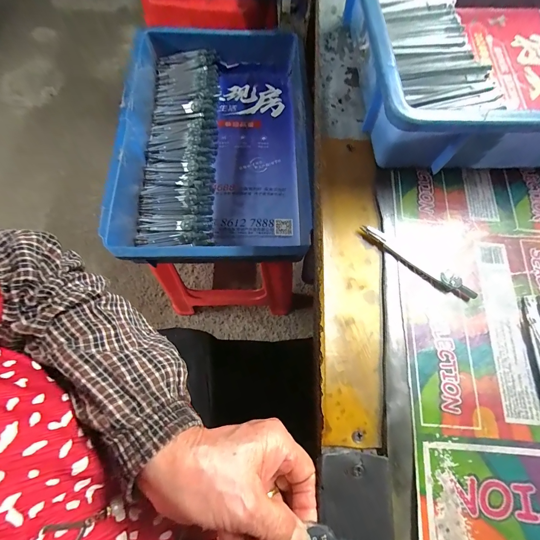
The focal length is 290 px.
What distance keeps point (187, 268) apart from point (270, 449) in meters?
0.787

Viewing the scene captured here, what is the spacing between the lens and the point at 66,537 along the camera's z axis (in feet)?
0.548

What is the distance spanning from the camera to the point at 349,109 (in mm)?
325

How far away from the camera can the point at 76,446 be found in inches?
7.11

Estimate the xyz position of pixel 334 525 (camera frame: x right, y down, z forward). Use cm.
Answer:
(4.2, 16.8, 19.1)

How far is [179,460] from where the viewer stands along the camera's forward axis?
17.0cm

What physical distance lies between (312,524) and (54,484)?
0.162 meters

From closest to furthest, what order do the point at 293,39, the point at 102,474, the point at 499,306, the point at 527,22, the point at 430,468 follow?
the point at 102,474 → the point at 430,468 → the point at 499,306 → the point at 527,22 → the point at 293,39

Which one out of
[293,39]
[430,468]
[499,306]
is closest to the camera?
[430,468]

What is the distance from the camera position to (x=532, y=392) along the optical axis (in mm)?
232

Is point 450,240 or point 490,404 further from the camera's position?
point 450,240

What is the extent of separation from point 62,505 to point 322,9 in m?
0.564

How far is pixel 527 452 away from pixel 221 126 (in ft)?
1.850

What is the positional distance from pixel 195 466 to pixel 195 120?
1.627 ft

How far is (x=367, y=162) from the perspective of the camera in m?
0.292

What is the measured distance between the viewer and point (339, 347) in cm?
23.9

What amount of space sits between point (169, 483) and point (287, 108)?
55.4 centimetres

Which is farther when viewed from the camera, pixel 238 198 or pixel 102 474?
pixel 238 198

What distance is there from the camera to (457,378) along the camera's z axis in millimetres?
233

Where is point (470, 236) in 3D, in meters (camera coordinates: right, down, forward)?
(0.192, -0.032, 0.278)

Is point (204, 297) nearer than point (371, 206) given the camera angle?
No

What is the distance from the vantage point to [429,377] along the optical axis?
231 mm

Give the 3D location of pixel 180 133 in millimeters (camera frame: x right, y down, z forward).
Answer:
(-148, -226, 479)
